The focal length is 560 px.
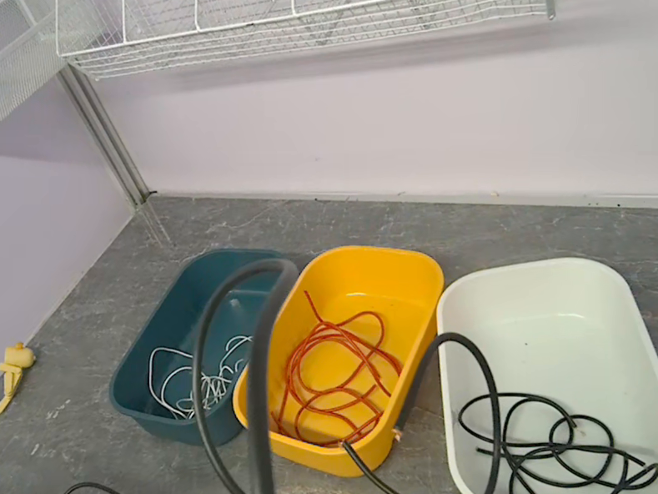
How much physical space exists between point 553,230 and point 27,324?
79.2 centimetres

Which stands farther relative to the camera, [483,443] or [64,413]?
[64,413]

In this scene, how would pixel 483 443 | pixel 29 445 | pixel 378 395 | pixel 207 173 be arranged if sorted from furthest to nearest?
1. pixel 207 173
2. pixel 29 445
3. pixel 378 395
4. pixel 483 443

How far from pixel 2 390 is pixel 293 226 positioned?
48.2 centimetres

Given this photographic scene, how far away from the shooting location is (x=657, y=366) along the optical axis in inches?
17.84

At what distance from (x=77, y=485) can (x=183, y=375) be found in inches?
6.66

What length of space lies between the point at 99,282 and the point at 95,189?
0.663ft

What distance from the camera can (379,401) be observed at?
566 millimetres

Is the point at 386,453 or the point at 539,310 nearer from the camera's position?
the point at 386,453

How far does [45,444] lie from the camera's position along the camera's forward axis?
0.66 metres

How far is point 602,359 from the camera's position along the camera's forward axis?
542 mm

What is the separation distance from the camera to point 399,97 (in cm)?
76.1

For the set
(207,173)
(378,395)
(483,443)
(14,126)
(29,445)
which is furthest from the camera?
(207,173)

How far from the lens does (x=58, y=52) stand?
0.69 meters

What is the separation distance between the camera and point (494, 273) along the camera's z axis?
22.60 inches

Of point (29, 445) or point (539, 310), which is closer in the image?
point (539, 310)

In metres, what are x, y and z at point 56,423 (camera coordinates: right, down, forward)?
(-0.354, 0.214, 0.676)

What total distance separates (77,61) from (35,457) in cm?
46.9

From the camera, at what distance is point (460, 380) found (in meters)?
0.55

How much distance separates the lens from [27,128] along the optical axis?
2.889 feet

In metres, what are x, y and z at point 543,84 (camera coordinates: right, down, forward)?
(0.236, -0.166, 0.682)

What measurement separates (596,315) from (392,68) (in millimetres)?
370

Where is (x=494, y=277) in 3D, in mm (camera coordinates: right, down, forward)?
(160, 31, 575)
